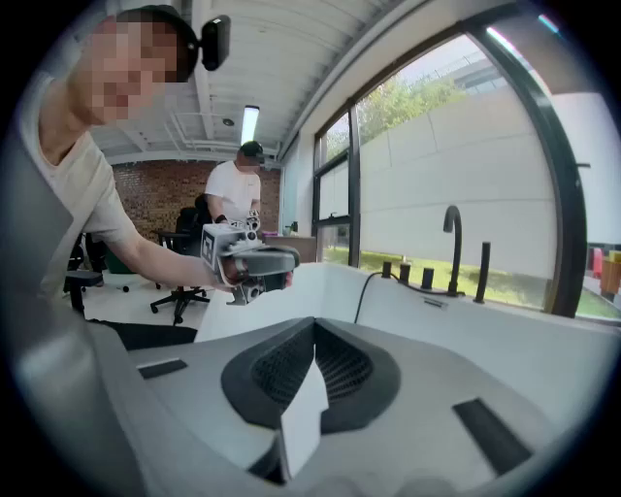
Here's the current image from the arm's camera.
**Question:** Range to the surface at (309, 162)? I need it in feet. Leave out the unit.
**Answer:** 10.4

**Question:** Depth estimate for the surface at (263, 169), please. I need it in feet. Leave out the unit.
**Answer:** 15.2

**Question:** distance from camera to the surface at (206, 218)? I need it in feet. Leave out the unit.
**Answer:** 5.2

**Question:** The surface at (309, 162) to the surface at (263, 169), how far? I need it in feet. Leave out the unit.
**Answer:** 7.6

